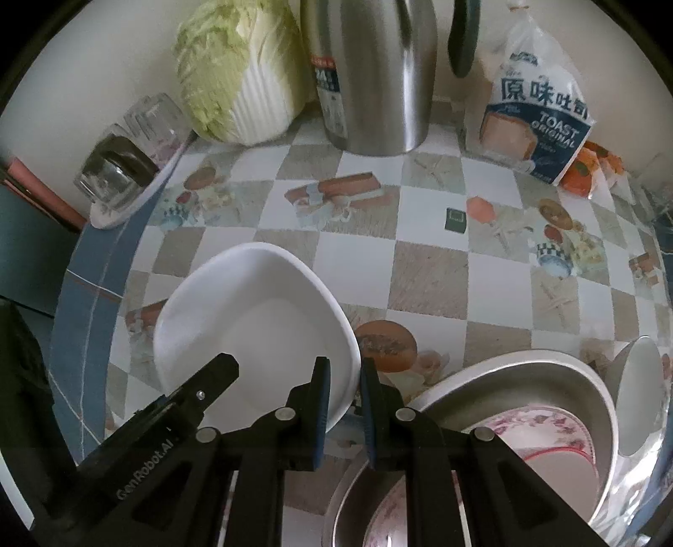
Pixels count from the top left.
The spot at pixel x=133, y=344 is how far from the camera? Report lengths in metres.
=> ~0.223 metres
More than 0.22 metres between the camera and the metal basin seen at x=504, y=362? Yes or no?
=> no
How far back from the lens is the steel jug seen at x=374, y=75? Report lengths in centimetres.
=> ~16.2 centimetres
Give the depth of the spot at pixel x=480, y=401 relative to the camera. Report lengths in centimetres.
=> ~12.3 centimetres
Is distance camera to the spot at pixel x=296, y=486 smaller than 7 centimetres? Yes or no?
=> no
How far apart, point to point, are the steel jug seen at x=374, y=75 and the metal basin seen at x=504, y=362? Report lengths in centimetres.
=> ~24.0 centimetres
